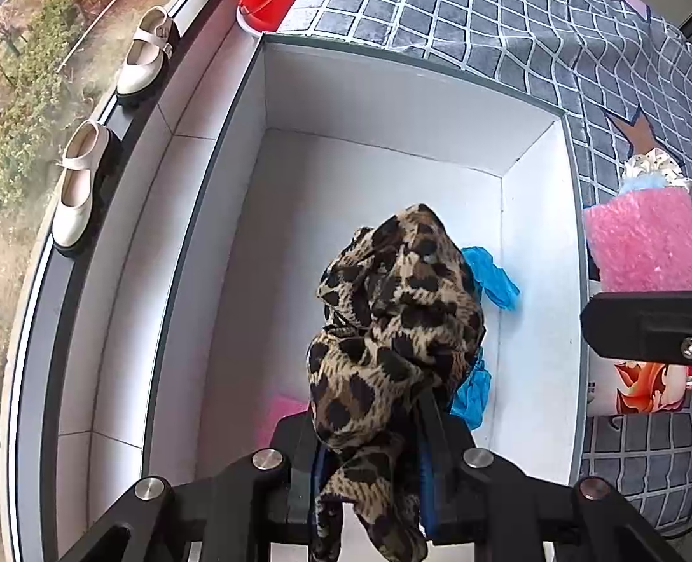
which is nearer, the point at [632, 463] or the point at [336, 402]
the point at [336, 402]
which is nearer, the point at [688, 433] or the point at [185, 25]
the point at [688, 433]
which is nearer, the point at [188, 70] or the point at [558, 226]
the point at [558, 226]
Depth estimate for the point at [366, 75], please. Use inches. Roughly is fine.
about 9in
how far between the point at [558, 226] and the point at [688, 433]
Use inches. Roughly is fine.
about 12in
